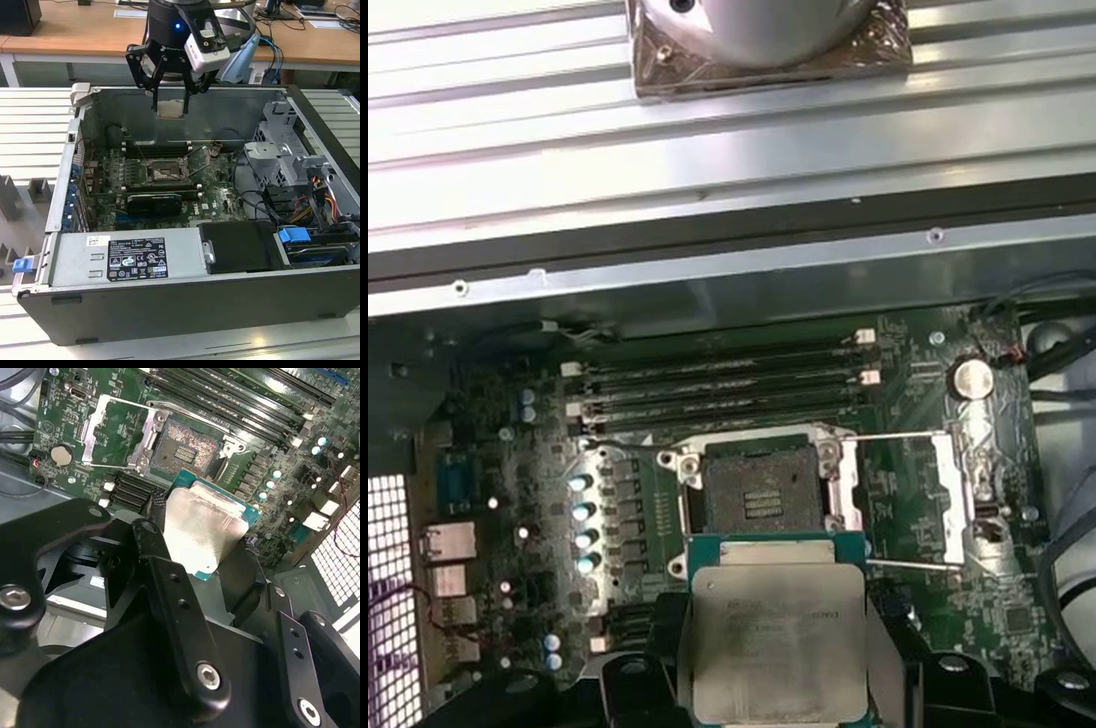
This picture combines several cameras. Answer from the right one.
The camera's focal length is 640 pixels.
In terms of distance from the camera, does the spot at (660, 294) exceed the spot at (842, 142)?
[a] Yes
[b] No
[b] No

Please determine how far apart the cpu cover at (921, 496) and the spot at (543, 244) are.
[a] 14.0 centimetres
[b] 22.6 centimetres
[b] 22.6 centimetres

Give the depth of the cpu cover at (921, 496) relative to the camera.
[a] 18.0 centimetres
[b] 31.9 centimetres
[b] 31.9 centimetres

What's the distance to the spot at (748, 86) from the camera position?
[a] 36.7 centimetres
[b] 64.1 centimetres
[a] 36.7 centimetres

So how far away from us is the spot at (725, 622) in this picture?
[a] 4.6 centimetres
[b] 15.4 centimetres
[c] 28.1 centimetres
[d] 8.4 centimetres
[b] 15.4 centimetres

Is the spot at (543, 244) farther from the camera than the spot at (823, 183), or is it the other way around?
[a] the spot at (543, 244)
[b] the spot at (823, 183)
[b] the spot at (823, 183)

